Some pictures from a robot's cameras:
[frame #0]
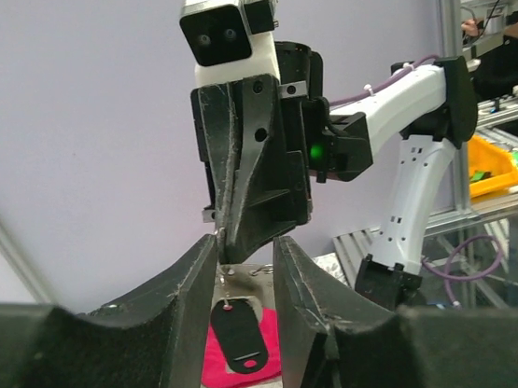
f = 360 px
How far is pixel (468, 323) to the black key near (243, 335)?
148 mm.
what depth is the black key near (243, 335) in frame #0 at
168 mm.
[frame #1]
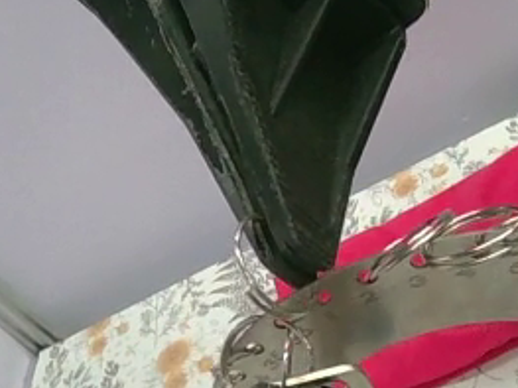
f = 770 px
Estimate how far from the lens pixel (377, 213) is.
784 mm.
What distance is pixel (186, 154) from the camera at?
870 mm.
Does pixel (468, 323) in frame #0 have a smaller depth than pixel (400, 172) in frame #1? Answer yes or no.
Yes.
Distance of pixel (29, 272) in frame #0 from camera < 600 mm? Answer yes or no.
No.
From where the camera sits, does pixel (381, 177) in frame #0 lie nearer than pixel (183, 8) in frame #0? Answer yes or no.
No.
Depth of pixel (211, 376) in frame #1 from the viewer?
749 mm.
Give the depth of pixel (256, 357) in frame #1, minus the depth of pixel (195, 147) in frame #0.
-601 mm.
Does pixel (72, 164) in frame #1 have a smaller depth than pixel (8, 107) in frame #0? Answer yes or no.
No.
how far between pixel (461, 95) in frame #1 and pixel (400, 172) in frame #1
106 mm.
